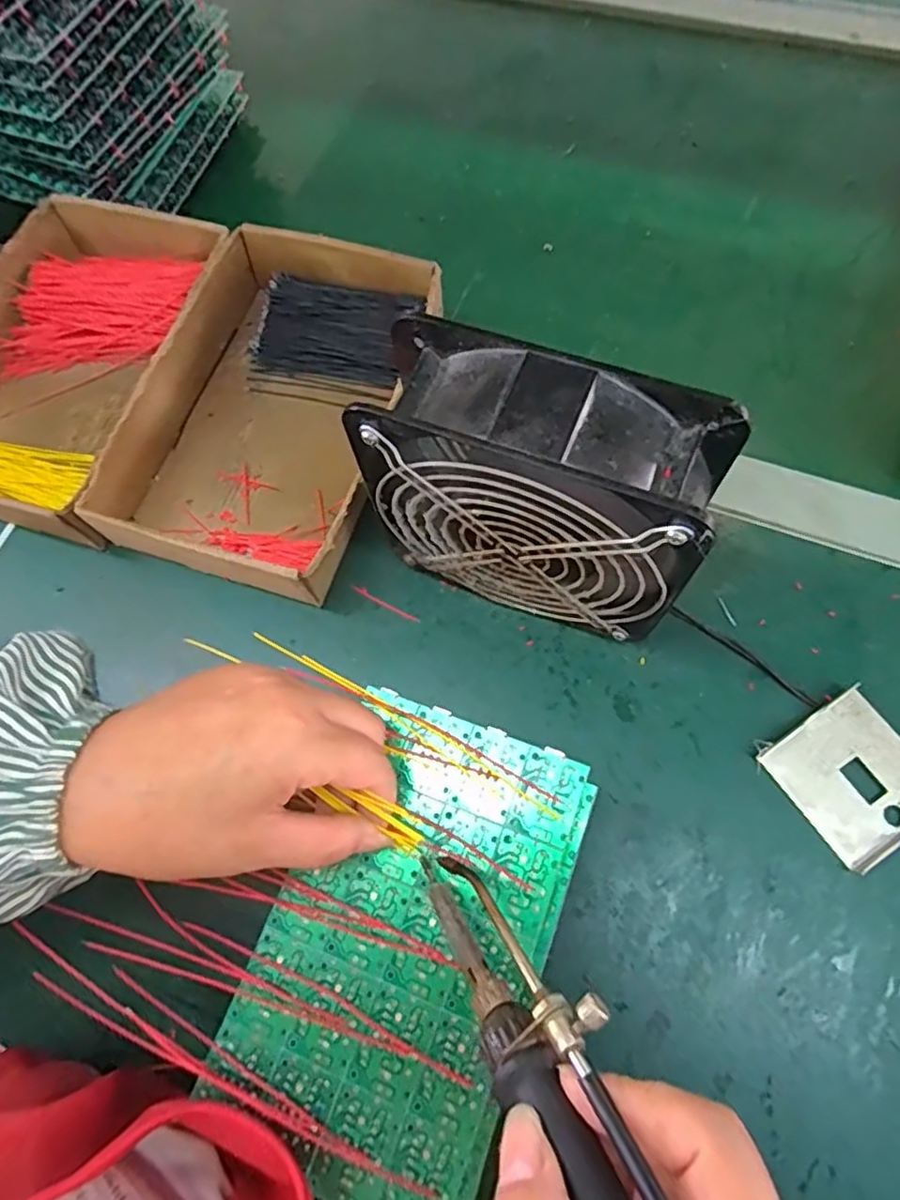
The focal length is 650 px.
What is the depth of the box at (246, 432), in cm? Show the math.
Endpoints: (326, 236), (195, 570)
Actual size ~ 22.4 cm
Apparent size = sqrt((326 - 195)**2 + (570 - 236)**2) = 359 px
Depth = focal length * actual size / apparent size = 650 * 22.4 / 359 = 40.6 cm
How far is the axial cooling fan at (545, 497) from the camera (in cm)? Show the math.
Endpoints: (342, 423), (714, 536)
Actual size ~ 18.7 cm
Apparent size = sqrt((714 - 342)**2 + (536 - 423)**2) = 389 px
Depth = focal length * actual size / apparent size = 650 * 18.7 / 389 = 31.2 cm
